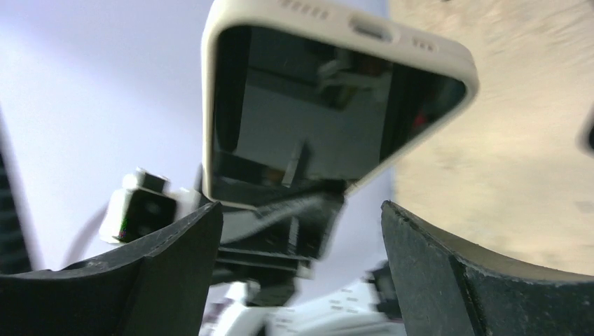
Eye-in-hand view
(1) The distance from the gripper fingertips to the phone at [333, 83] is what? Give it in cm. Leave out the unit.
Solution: 7.4
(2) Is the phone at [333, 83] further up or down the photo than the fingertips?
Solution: up
